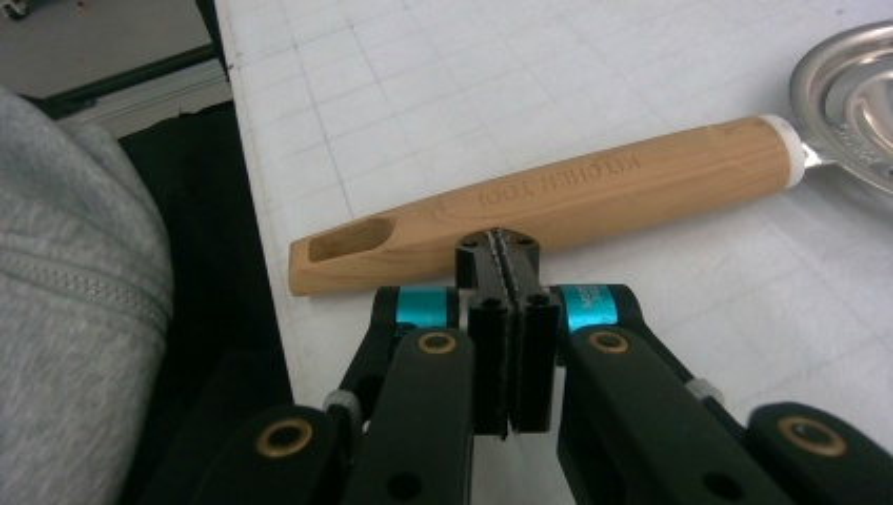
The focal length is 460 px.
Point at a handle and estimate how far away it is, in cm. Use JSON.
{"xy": [588, 194], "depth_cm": 10.1}
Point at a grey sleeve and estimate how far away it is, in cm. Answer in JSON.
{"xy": [72, 274], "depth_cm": 17.6}
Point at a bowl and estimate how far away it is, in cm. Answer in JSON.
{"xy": [856, 93], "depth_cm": 12.1}
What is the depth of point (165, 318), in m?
0.202
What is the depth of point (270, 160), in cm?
15.0
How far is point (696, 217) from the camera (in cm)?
11.6
